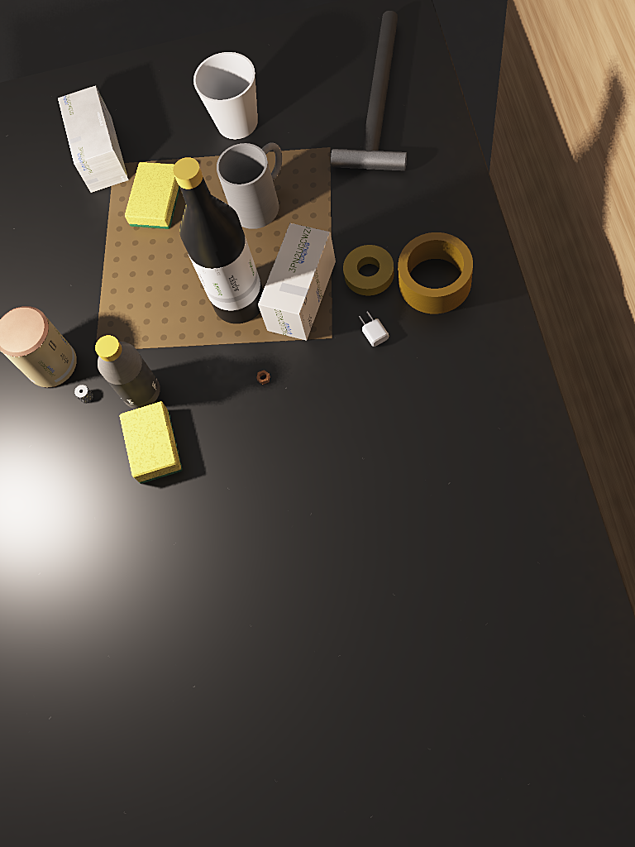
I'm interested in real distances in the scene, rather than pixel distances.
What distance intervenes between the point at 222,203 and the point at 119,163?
33.9cm

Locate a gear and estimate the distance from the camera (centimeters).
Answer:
[83, 394], 121.7 centimeters

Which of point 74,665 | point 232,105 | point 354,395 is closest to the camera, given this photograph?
point 74,665

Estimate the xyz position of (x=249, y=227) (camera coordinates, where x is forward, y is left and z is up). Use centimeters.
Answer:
(130.5, 10.1, 28.9)

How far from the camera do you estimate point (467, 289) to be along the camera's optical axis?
1.208 m

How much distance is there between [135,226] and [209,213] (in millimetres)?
325

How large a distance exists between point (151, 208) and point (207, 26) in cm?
132.4

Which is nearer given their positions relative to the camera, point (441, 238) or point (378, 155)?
point (441, 238)

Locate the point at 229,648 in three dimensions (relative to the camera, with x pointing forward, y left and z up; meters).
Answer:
(1.090, 0.109, -0.277)

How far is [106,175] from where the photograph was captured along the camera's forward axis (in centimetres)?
134.1

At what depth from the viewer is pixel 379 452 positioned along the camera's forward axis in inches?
45.66

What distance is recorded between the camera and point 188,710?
1.069 meters

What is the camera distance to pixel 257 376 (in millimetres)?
1210

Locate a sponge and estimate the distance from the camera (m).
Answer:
(153, 196), 1.315 m

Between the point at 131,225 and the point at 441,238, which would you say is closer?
the point at 441,238

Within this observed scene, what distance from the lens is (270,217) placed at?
1.299m

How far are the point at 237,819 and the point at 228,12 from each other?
2.099 meters

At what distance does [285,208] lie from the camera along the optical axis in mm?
1313

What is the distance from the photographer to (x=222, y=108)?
129.2cm
